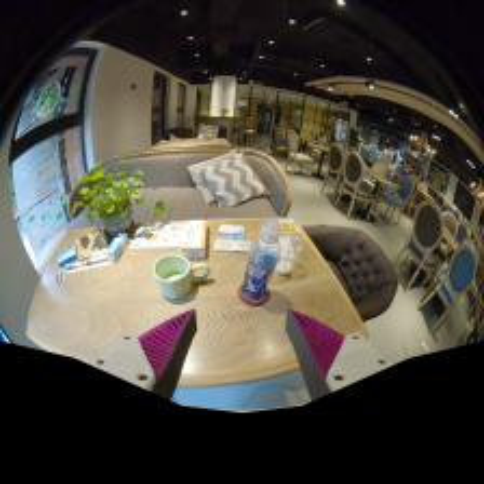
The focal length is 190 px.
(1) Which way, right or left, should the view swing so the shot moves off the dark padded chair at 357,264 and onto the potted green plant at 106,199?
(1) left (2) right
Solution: 1
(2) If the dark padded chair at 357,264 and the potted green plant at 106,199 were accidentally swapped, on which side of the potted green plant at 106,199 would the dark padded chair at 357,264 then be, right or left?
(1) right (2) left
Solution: 2
